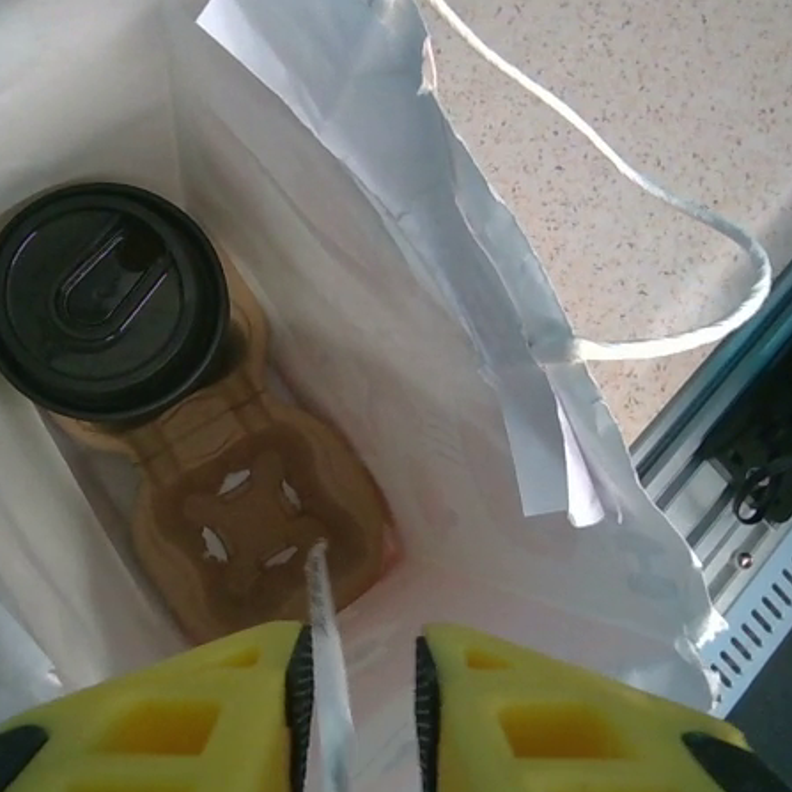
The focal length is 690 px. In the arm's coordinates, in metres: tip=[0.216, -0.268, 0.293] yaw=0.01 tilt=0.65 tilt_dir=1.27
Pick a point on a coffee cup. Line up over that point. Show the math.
Coffee cup: pixel (100, 296)
Where the gripper would land: (246, 545)
Gap right in the picture ≈ -0.060 m
Gap up in the picture ≈ 0.093 m
Picture right, in the arm's axes = (cos(yaw), sin(yaw)) = (cos(0.01), sin(0.01)) = (1.000, 0.010)
Picture up, in the arm's axes = (-sin(yaw), cos(yaw)) = (-0.010, 1.000)
Move = gap right * picture right + gap up * picture up = -0.060 * (1.000, 0.010) + 0.093 * (-0.010, 1.000) = (-0.061, 0.092) m
Target = tip + move = (0.216, -0.268) + (-0.061, 0.092) = (0.155, -0.176) m
Length of the move = sqrt((-0.061)^2 + 0.092^2) = 0.110 m
Lined up already (within 0.02 m)? 0.110 >= 0.02, so no
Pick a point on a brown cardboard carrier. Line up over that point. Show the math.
Brown cardboard carrier: pixel (254, 511)
Where the gripper would land: (246, 545)
Gap right in the picture ≈ 0.003 m
Gap up in the picture ≈ 0.017 m
Picture right, in the arm's axes = (cos(yaw), sin(yaw)) = (cos(0.01), sin(0.01)) = (1.000, 0.010)
Picture up, in the arm's axes = (-sin(yaw), cos(yaw)) = (-0.010, 1.000)
Move = gap right * picture right + gap up * picture up = 0.003 * (1.000, 0.010) + 0.017 * (-0.010, 1.000) = (0.003, 0.017) m
Target = tip + move = (0.216, -0.268) + (0.003, 0.017) = (0.219, -0.251) m
Length of the move = sqrt(0.003^2 + 0.017^2) = 0.017 m
Lined up already (within 0.02 m)? 0.017 < 0.02, so yes
